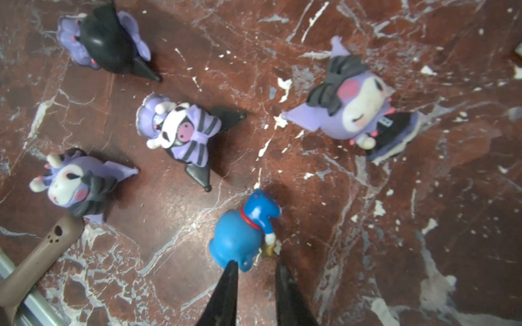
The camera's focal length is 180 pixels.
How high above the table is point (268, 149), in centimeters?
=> It's 0.0 centimetres up.
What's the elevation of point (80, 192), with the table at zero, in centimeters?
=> Its height is 2.7 centimetres.
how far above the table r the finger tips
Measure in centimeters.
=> The tips are 3.2 centimetres up.
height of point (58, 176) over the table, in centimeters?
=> It's 3.4 centimetres up.
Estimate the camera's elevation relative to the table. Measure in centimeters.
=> The camera is at 12.8 centimetres.
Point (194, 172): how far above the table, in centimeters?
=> Its height is 2.1 centimetres.
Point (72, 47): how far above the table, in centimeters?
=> Its height is 2.9 centimetres.
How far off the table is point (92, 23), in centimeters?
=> It's 3.6 centimetres up.
